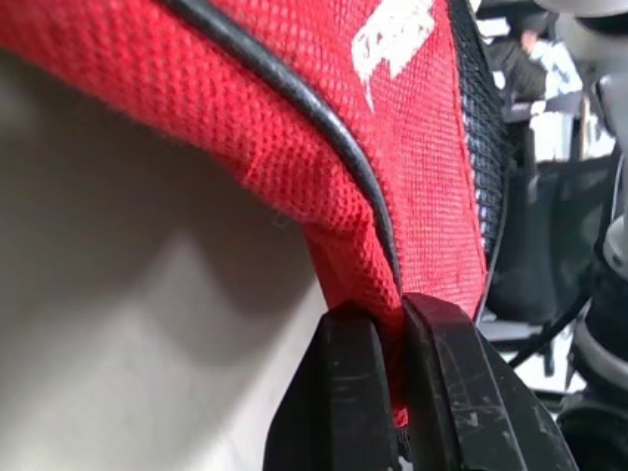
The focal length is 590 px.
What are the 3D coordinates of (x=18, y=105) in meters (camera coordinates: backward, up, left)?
(-0.104, 0.023, 0.053)

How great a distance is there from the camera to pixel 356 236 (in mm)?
76

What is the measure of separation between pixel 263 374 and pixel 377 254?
4.23 inches

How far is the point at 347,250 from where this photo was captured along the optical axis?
0.077m

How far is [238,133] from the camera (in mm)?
63

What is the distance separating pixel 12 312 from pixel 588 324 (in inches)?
9.16

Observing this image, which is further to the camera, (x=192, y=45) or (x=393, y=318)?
(x=393, y=318)

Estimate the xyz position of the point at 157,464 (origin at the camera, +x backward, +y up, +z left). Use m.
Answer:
(-0.144, -0.058, 0.039)

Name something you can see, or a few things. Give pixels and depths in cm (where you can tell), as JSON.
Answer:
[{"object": "small white label", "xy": [389, 22], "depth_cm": 12.4}, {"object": "black mesh", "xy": [483, 117]}]

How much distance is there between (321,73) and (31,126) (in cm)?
6.5

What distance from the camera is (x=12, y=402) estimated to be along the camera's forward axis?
0.110 metres

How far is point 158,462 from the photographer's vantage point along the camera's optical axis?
14.4 cm

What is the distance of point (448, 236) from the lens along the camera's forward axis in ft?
0.489

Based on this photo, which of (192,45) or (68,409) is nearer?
(192,45)

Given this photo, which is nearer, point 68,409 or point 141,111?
point 141,111

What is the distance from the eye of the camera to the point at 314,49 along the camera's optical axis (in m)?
0.067

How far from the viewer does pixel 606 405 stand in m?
0.251

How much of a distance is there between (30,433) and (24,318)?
2.4cm
